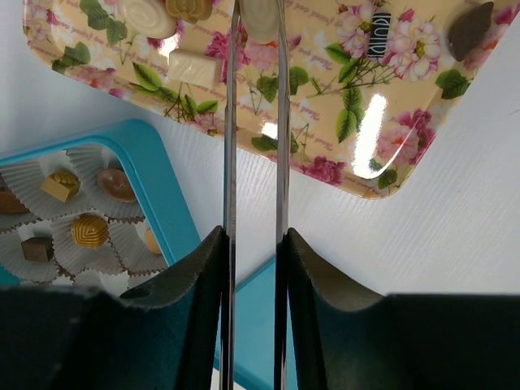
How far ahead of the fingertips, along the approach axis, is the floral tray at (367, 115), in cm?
11.0 cm or so.
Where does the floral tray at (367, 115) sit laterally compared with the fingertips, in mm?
80 mm right to line up with the floral tray at (367, 115).
